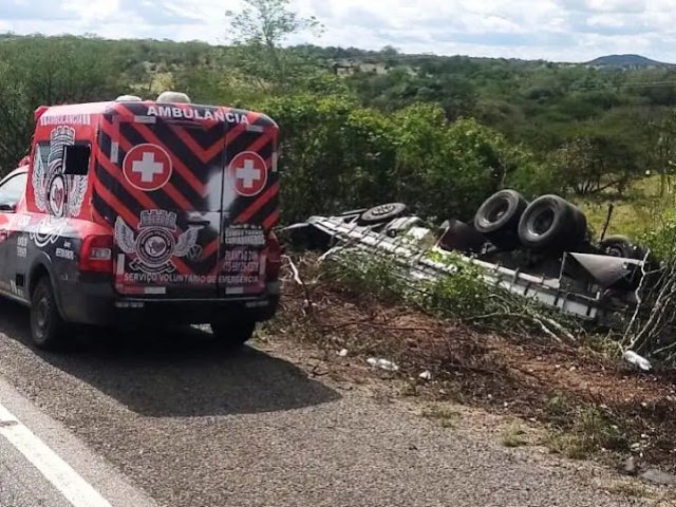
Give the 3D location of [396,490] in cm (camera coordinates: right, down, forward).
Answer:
(33, 132, 567)

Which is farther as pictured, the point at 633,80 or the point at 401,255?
the point at 633,80

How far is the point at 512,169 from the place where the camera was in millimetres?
17281

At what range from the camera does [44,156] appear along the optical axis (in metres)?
9.16

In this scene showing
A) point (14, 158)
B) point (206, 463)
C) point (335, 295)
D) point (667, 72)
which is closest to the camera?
point (206, 463)

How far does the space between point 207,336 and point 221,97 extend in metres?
13.9

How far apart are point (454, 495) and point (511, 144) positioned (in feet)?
49.5

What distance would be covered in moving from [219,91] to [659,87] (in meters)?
49.0

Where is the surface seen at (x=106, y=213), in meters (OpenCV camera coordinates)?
(-1.85, -0.32, 8.14)

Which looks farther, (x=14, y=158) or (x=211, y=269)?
(x=14, y=158)

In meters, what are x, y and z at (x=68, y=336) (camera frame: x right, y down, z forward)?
(-2.30, 0.71, 8.69)

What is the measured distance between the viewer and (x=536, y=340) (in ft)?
32.5

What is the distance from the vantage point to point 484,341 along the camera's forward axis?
31.7ft

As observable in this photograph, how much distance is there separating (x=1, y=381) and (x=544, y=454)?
160 inches

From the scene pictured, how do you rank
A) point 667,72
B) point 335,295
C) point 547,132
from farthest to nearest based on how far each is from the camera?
point 667,72
point 547,132
point 335,295

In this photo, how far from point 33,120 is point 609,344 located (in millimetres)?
17312

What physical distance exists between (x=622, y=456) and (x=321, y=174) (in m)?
10.4

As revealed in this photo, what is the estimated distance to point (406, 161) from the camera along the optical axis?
651 inches

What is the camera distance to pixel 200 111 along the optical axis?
27.9 feet

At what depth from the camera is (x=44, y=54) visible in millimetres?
25125

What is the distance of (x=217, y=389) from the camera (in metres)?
7.80

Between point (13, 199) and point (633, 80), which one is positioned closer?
point (13, 199)

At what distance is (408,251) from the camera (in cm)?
1230
